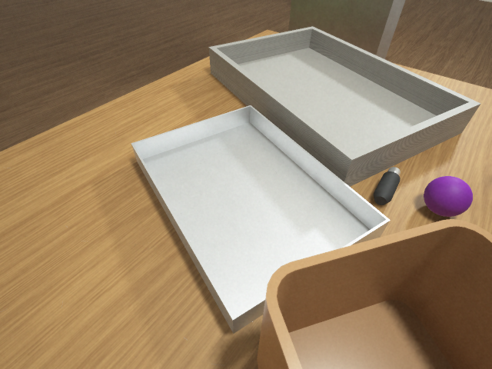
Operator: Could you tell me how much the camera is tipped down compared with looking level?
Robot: 45 degrees
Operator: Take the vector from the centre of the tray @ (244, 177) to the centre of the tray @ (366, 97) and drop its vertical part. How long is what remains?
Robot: 0.22 meters
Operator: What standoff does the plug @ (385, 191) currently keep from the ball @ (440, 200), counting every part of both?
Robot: 0.02 meters
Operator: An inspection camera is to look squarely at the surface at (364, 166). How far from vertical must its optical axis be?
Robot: 90 degrees
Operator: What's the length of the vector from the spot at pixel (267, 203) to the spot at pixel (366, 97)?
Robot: 0.25 meters
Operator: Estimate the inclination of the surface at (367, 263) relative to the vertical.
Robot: 0 degrees
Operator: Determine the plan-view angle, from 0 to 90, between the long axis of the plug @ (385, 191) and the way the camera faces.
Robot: 34 degrees
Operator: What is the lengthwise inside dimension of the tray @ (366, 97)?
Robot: 0.29 meters
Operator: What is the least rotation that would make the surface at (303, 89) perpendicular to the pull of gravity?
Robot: 0 degrees
